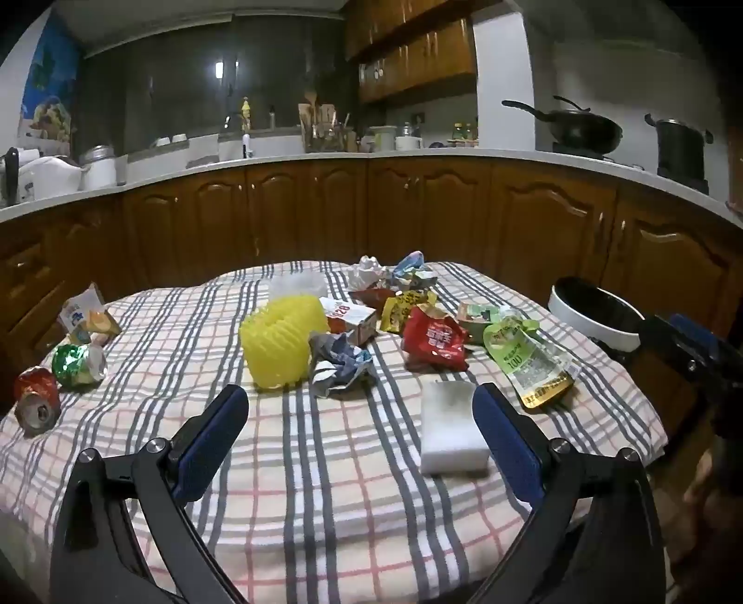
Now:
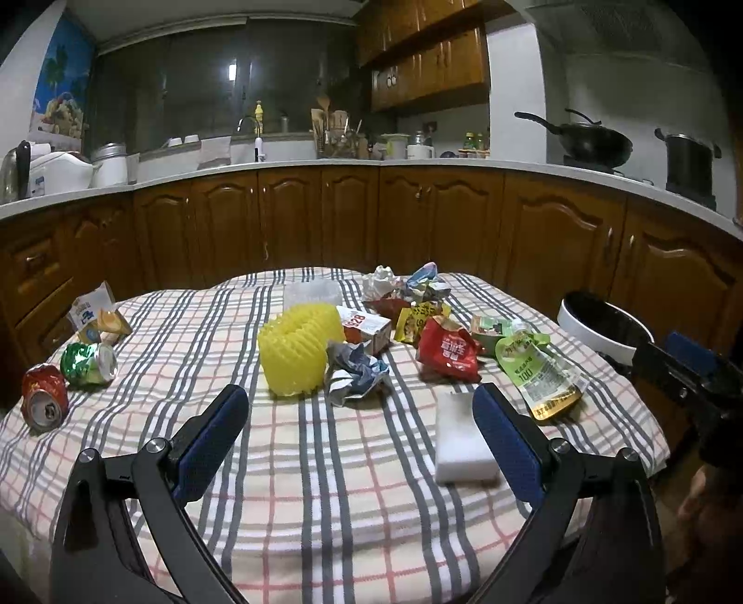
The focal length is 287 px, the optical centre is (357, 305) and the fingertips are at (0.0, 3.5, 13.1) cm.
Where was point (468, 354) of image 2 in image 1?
[455, 342]
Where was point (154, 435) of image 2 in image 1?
[141, 432]
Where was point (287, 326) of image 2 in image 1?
[269, 318]
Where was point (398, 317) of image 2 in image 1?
[383, 307]
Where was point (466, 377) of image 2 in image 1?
[452, 365]
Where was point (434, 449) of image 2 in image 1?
[420, 439]
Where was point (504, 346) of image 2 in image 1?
[491, 333]
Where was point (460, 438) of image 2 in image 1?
[447, 428]
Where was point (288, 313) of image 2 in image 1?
[270, 306]
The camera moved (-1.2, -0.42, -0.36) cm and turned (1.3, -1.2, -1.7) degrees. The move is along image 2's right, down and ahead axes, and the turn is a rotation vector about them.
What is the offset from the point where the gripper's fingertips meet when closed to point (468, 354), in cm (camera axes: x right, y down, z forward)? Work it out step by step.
In image 1: (455, 342)
Lens distortion: small
Corrected for the turn = (455, 342) rotated by (-1.3, 1.2, 1.7) degrees = (461, 352)
Disparity in x = 461 - 468 = -7 px, too small to triangulate
Depth by eye ≈ 29.7 cm
Right of the camera ≈ 12.3 cm
Down from the camera ≈ 5.3 cm
From the fingertips = (right, down, depth) - fingertips = (12.3, 5.3, 29.7) - (0.0, 3.5, 13.1) = (12.3, 1.8, 16.6) cm
Between the fingers? no
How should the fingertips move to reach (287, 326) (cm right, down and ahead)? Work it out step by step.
In image 1: (269, 318)
Lens distortion: too large to triangulate
Depth by eye ≈ 27.8 cm
Right of the camera = (x - centre x) · depth / focal length = (287 - 357) · 27.8 / 287 = -6.8 cm
Down from the camera = (y - centre y) · depth / focal length = (326 - 305) · 27.8 / 287 = 2.0 cm
From the fingertips = (right, down, depth) - fingertips = (-6.8, 2.0, 27.8) - (0.0, 3.5, 13.1) = (-6.8, -1.5, 14.7) cm
Between the fingers? no
